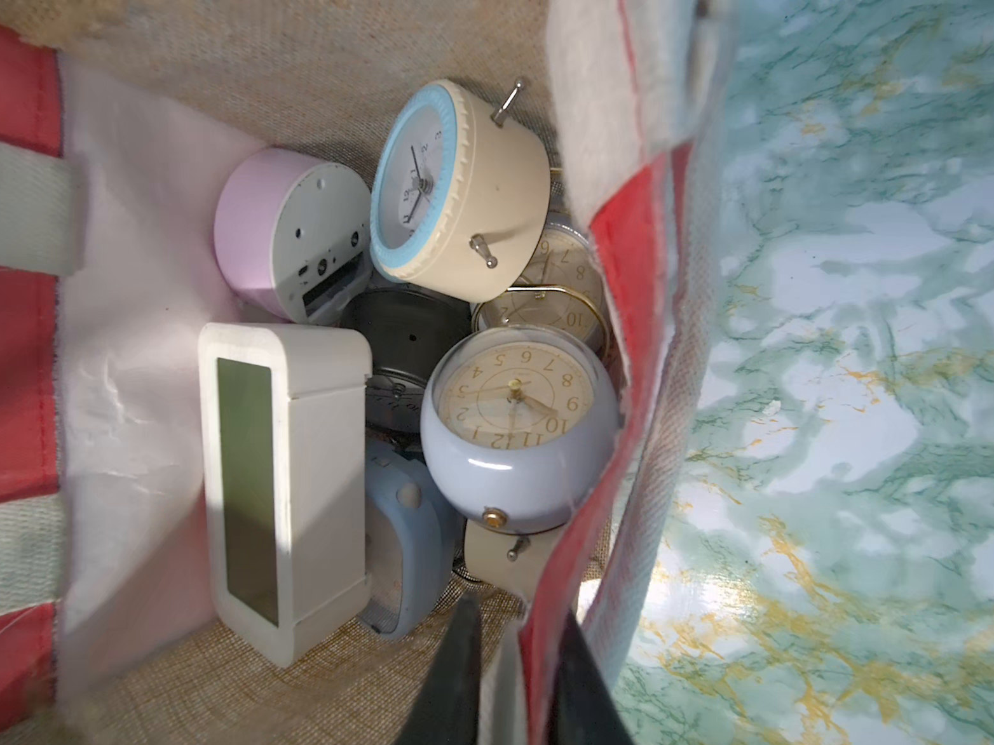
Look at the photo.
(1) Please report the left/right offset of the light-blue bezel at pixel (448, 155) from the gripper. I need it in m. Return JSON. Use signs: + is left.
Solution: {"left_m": 0.018}
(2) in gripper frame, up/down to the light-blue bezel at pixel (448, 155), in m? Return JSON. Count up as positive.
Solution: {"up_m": 0.085}
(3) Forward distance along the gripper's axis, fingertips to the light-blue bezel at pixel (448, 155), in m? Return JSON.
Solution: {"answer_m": 0.122}
